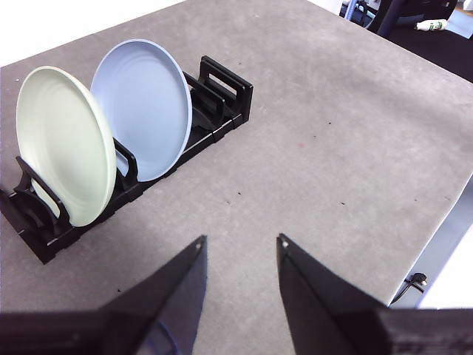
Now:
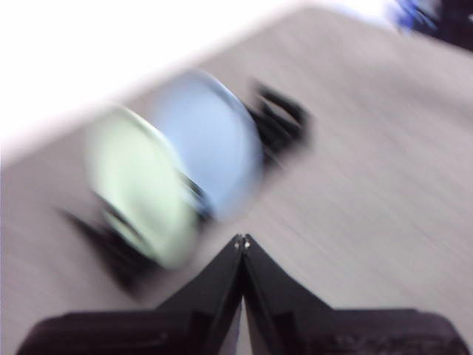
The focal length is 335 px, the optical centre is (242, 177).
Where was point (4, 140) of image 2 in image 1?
out of view
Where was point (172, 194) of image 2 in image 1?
[96, 155]
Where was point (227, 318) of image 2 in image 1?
on the gripper
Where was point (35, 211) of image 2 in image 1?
out of view
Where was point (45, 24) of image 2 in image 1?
out of view
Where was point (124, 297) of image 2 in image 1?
[39, 265]
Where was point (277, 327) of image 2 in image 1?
on the gripper
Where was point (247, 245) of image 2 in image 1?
on the gripper
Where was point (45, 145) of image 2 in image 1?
out of view
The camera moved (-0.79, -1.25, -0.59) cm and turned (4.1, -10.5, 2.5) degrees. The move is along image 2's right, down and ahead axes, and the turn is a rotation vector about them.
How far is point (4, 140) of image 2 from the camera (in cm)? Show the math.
Same point in image 1: out of view, so can't triangulate
Estimated depth ≈ 66.4 cm
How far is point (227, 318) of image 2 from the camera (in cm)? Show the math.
Same point in image 1: it moves with the camera, so can't triangulate
Estimated depth ≈ 9.4 cm
